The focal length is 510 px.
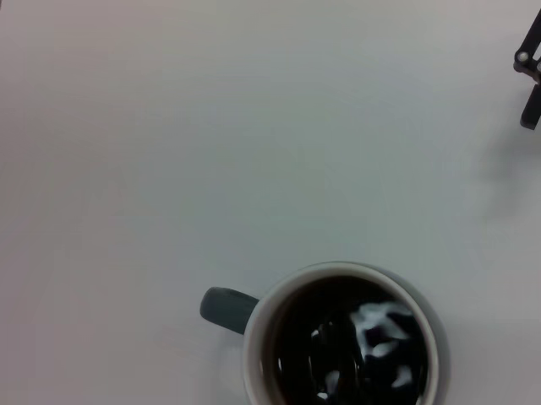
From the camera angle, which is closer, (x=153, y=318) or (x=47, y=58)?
(x=153, y=318)

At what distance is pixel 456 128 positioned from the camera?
0.304 metres

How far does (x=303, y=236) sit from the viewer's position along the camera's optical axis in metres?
0.314

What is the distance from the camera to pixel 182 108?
0.361 m

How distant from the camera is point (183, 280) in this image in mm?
330

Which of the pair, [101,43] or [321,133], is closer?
[321,133]

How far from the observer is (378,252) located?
30.0 centimetres

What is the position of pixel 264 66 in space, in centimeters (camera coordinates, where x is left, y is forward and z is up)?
(0.0, 35.0, 9.4)

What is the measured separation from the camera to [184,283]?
32.9 cm

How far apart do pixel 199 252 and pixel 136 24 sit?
18.5 centimetres

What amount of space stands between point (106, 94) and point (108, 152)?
4.6 centimetres

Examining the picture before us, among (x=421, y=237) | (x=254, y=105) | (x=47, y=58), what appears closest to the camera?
(x=421, y=237)

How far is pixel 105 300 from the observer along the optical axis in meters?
0.342

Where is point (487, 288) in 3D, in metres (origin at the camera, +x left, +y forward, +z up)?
(-0.119, 0.279, -0.045)

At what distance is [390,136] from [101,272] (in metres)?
0.209

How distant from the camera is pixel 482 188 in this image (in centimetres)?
29.2

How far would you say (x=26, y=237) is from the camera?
37.1 cm

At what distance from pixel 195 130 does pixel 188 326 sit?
0.430ft

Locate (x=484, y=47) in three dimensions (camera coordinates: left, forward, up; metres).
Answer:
(-0.132, 0.311, 0.094)

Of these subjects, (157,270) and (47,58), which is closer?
(157,270)

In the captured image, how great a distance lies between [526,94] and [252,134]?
0.539ft

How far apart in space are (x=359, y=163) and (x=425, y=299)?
0.089m

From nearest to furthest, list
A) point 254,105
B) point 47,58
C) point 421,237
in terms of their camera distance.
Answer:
point 421,237 < point 254,105 < point 47,58
